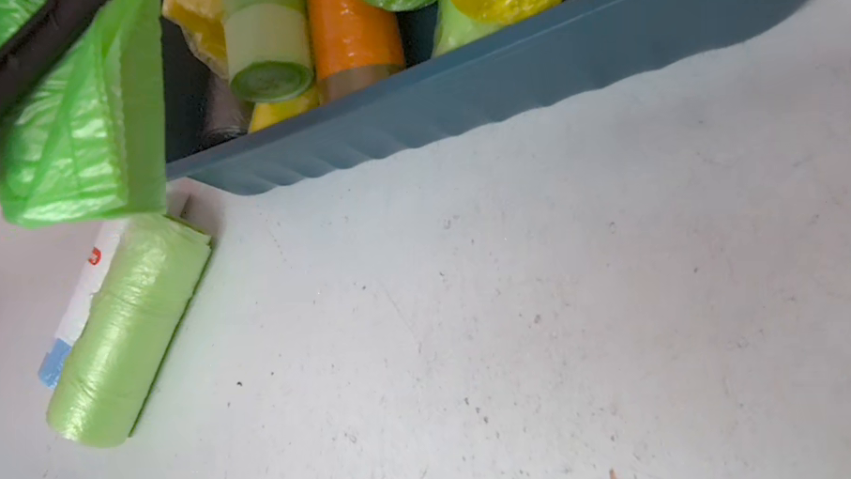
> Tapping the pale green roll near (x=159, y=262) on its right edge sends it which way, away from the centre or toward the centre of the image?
away from the centre
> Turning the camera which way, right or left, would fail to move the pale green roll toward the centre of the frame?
right
